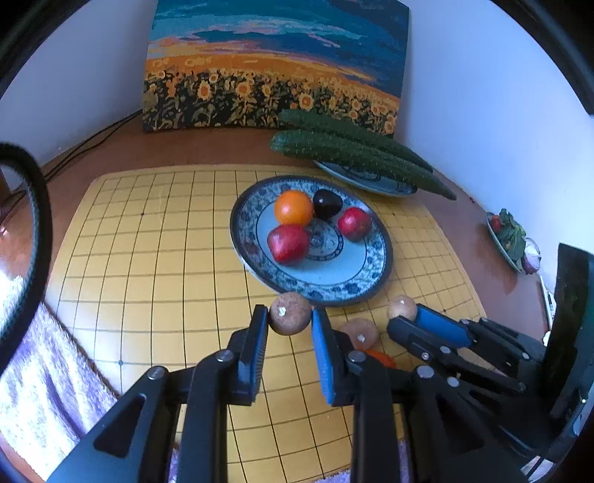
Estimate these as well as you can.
1. camera to the spot at pixel <478, 220> distance pls
Report lengths in millimetres.
Close to 362mm.
2. From this vantage point, how far off is the round brown fruit @ <290, 313>? Report lengths in millimetres.
Approximately 113mm.
3. How much greater is the camera distance to the blue-patterned plate @ <371, 275> than to the yellow grid mat @ <149, 260>? Report lengths in millimetres.
by 27mm
4. Find the depth of the dark plum-like fruit @ <327, 203>. Report lengths in millimetres.
Looks like 208mm.
